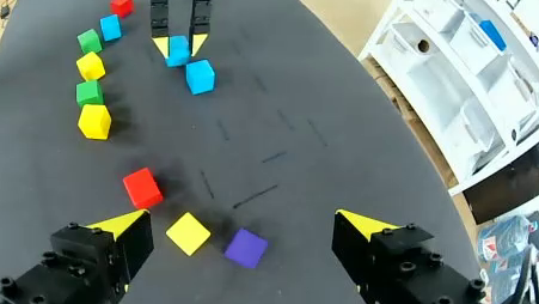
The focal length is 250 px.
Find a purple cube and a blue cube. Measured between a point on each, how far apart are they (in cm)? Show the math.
Purple cube: at (247, 247), depth ≈ 21.5 cm
Blue cube: at (200, 73), depth ≈ 31.3 cm
Difference in the image plane ≈ 18.9 cm
Depth difference = 31.3 − 21.5 = 9.8 cm
Straight-line distance = √(difference in the image plane² + depth difference²) = √(18.9² + 9.8²) = 21.3 cm
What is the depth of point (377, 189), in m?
0.30
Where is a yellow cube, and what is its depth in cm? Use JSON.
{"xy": [93, 119], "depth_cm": 25.0}
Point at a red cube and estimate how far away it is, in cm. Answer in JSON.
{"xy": [141, 187], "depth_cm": 22.5}
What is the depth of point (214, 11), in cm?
43.8
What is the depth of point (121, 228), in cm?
8.2
